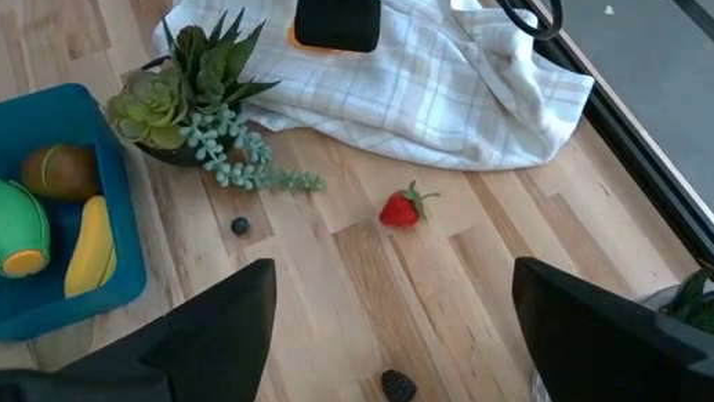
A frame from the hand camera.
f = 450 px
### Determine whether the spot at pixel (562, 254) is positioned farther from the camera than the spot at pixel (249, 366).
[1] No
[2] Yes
2

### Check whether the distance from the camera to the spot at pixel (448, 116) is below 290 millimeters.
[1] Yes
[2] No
2

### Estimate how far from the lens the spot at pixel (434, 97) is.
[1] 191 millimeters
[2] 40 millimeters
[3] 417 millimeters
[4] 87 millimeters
3

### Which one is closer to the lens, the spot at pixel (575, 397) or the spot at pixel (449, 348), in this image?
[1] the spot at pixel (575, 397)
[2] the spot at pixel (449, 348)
1

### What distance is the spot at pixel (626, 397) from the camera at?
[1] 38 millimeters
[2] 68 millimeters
2

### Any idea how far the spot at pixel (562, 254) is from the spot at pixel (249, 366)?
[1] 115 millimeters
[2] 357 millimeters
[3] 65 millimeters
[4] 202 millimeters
2

